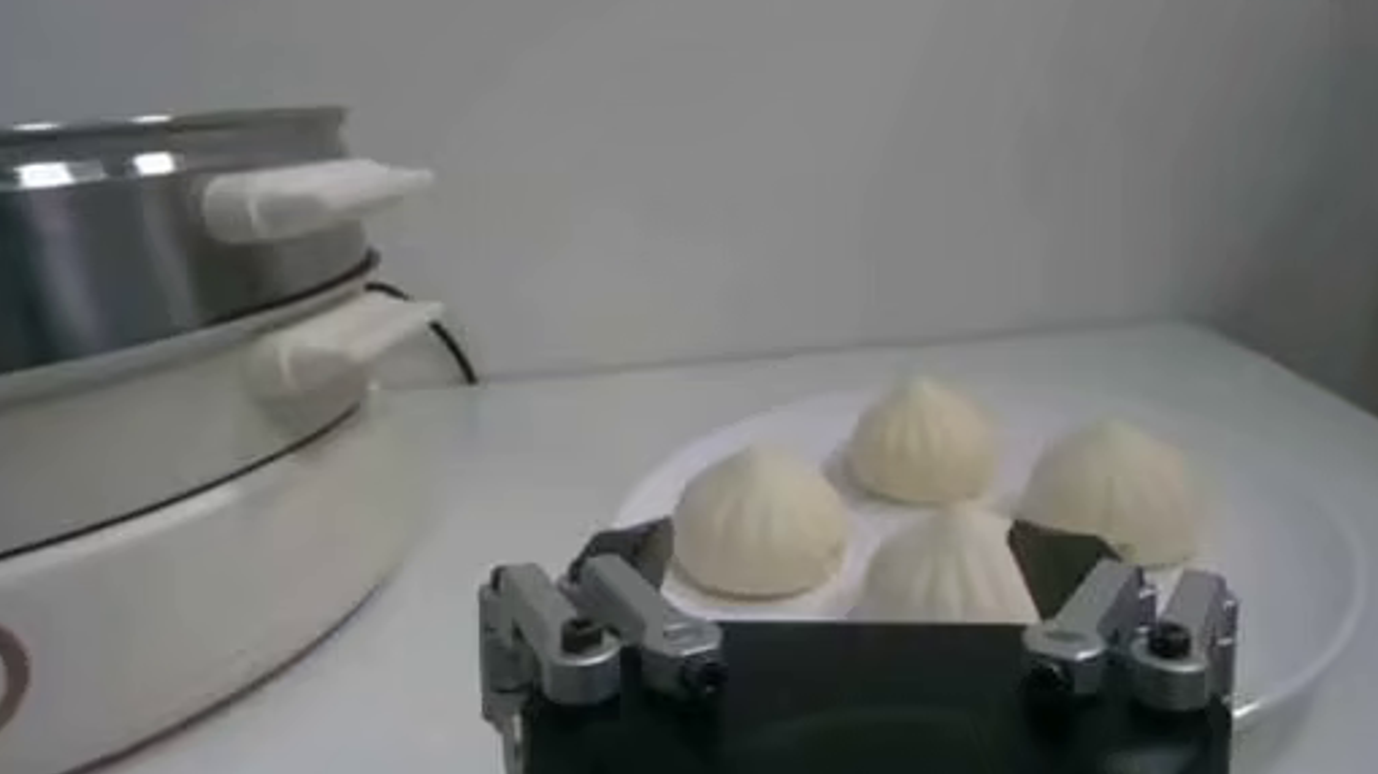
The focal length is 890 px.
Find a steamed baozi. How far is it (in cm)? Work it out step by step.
Location: (759, 515)
Edges: (760, 447), (760, 596)
Size in pixels = 596 − 447 = 149 px
Actual size ≈ 6.1 cm
Depth = focal length × actual size ÷ size in pixels = 890 × 6.1 ÷ 149 = 36.4 cm
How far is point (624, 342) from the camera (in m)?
0.714
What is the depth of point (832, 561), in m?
0.377
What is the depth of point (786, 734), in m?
0.136
